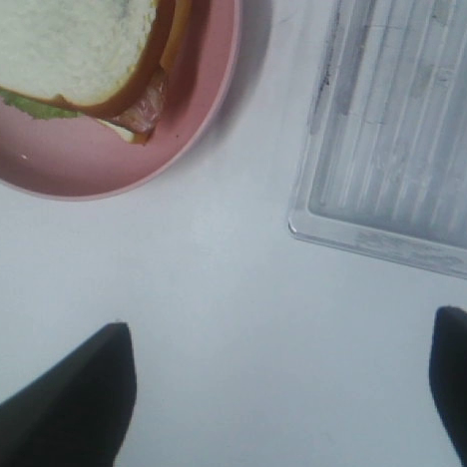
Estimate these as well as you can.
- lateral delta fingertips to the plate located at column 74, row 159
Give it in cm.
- 11.8 cm to the left or so.
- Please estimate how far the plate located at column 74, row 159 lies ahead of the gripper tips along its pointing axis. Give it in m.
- Still 0.202 m.
